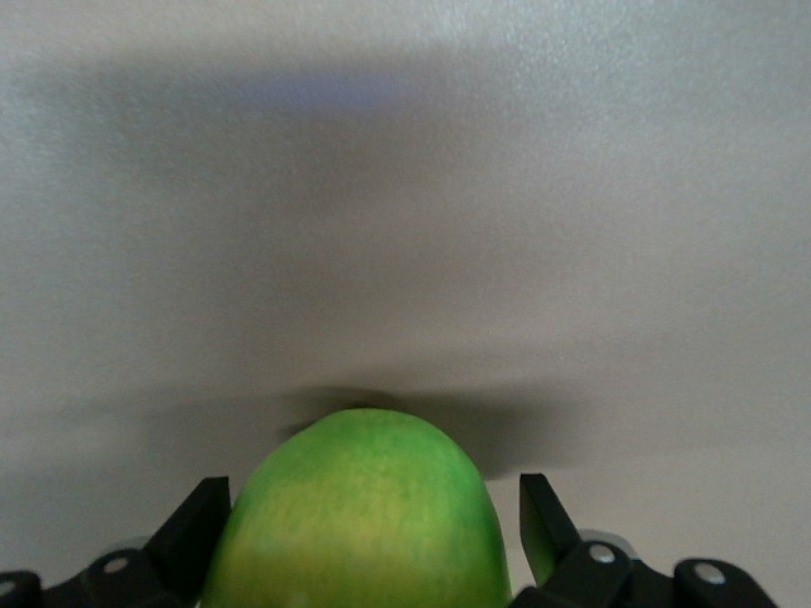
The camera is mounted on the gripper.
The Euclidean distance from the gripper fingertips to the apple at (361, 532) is 6.1 cm.
